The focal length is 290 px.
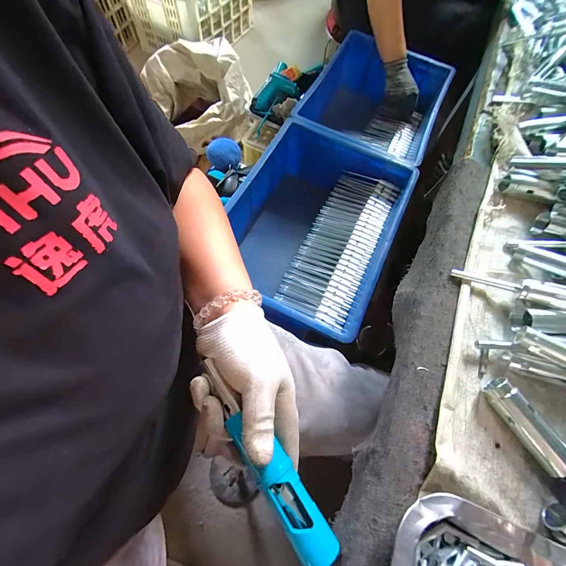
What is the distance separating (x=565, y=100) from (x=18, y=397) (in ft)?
2.18

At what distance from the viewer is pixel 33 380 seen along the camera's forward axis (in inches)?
5.65

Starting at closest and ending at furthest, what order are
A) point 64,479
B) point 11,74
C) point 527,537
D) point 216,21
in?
point 11,74, point 64,479, point 527,537, point 216,21

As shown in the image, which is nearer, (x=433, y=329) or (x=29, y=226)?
(x=29, y=226)

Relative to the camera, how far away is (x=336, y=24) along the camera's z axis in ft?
2.88

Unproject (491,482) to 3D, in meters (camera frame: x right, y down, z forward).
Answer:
(0.158, 0.152, 0.219)

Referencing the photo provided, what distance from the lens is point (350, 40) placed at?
0.78 metres

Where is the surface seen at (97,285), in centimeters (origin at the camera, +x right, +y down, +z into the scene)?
(-10.2, 0.2, 15.9)

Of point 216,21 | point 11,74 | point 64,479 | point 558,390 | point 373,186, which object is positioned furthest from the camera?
point 216,21

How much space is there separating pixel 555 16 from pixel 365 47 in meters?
0.40

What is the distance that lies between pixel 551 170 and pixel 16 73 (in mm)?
466

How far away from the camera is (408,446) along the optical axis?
0.730 feet

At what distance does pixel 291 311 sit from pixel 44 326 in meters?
0.33

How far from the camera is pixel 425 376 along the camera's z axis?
0.25m

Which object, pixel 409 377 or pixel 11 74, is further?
pixel 409 377

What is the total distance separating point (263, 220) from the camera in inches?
25.52

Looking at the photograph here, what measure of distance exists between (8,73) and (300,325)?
0.39 metres

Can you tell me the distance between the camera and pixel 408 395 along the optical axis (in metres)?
0.24

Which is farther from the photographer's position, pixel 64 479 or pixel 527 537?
pixel 527 537

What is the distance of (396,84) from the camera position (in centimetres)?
76.8

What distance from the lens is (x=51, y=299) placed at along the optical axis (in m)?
0.14

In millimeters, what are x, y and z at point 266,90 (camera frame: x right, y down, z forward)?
(-44, -510, 760)

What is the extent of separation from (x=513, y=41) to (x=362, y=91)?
0.41m
